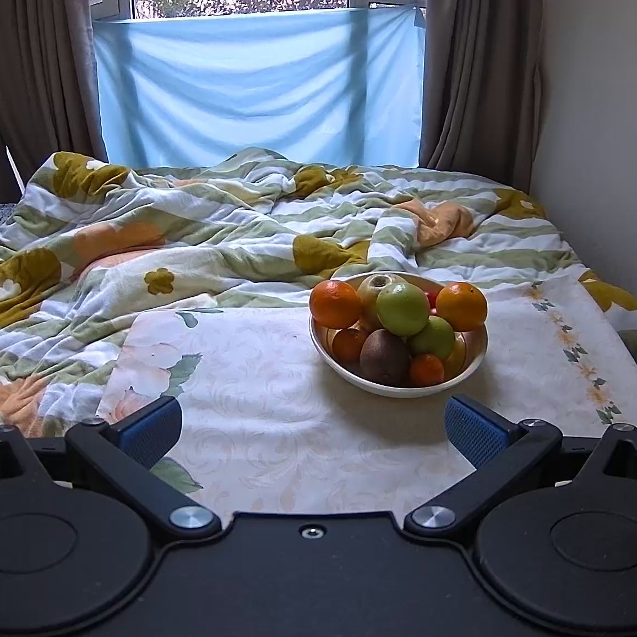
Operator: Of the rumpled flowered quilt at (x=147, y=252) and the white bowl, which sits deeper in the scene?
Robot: It would be the rumpled flowered quilt.
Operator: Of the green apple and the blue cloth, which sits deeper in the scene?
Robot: It would be the blue cloth.
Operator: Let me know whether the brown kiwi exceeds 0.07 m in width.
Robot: no
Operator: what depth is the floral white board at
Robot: Around 0.389 m.
